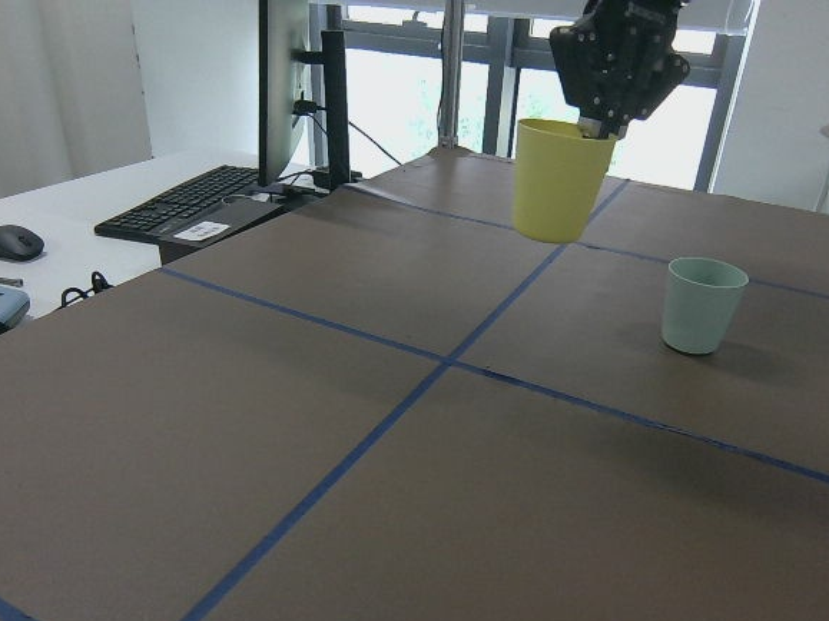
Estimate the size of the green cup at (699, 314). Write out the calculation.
Physical span ≈ 10.6 cm
Endpoints: (692, 354), (711, 259)
Span in the image = sqrt((711 - 692)^2 + (354 - 259)^2) = 97 px
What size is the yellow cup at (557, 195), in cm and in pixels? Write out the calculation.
Physical span ≈ 10.1 cm
Endpoints: (551, 242), (568, 123)
Span in the image = sqrt((568 - 551)^2 + (242 - 123)^2) = 120 px
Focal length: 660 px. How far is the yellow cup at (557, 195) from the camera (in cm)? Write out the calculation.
Depth = focal length * physical span / span in the image = 660 * 10.1 / 120 = 55.5 cm
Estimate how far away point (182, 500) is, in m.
0.475
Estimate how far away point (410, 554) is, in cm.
44.2
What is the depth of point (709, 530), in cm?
47.7
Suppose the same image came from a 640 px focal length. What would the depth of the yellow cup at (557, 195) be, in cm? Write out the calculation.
Depth = focal length * physical span / span in the image = 640 * 10.1 / 120 = 53.9 cm
